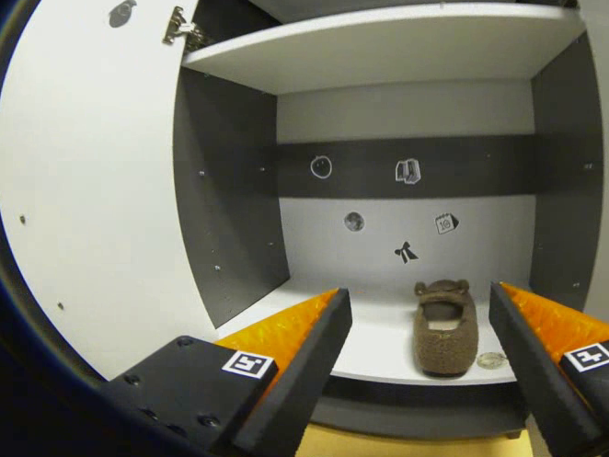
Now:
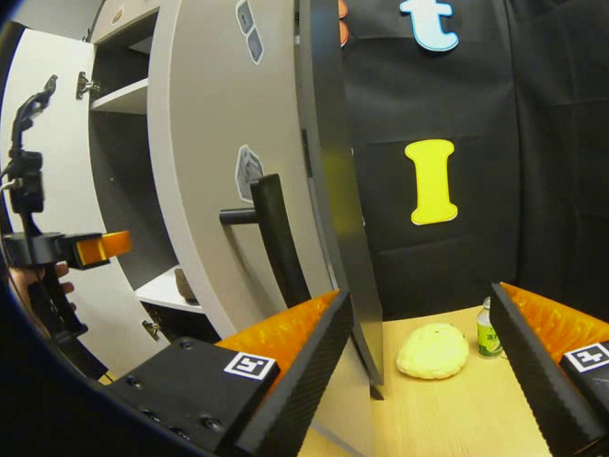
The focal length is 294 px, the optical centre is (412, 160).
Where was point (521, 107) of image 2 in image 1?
out of view
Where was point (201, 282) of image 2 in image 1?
moved
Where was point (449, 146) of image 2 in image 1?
hidden
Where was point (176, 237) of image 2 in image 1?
moved
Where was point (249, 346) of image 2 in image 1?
on the gripper
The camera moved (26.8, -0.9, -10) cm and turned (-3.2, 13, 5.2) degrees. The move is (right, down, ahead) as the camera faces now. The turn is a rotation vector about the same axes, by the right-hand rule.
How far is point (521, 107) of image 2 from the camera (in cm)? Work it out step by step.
Same point in image 1: out of view, so can't triangulate
Estimated depth ≈ 107.6 cm
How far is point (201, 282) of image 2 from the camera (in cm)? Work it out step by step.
Same point in image 1: it moved, so can't triangulate
Estimated depth ≈ 10.7 cm
